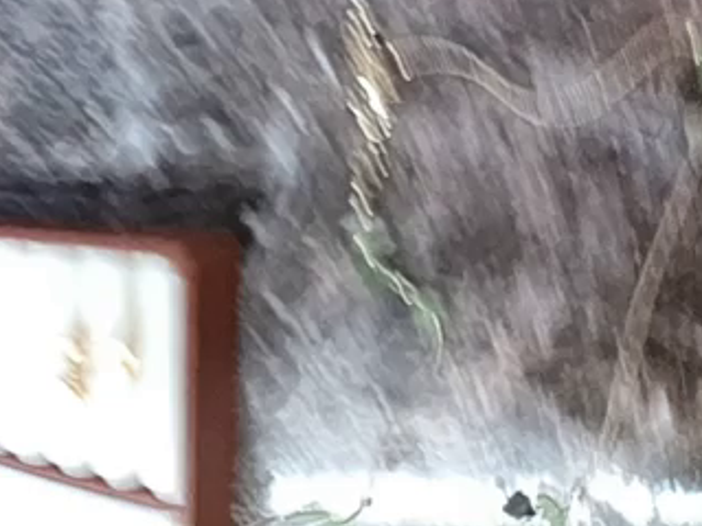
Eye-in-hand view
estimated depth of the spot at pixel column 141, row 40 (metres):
0.174
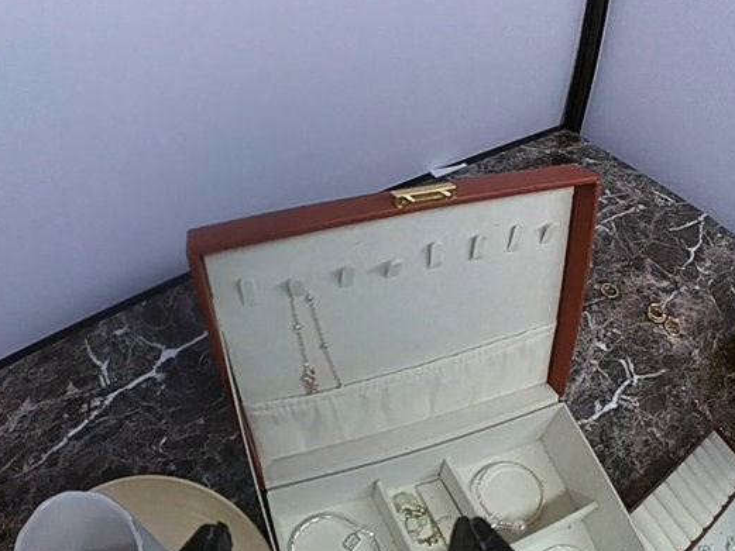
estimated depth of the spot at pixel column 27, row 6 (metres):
0.277
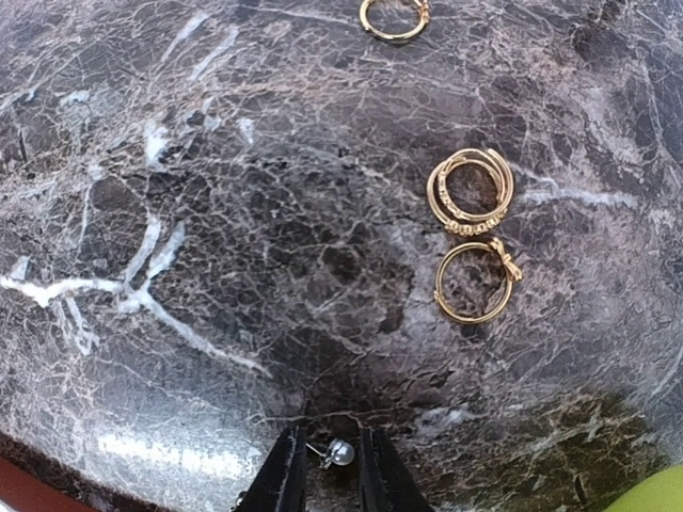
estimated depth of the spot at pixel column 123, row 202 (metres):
0.102
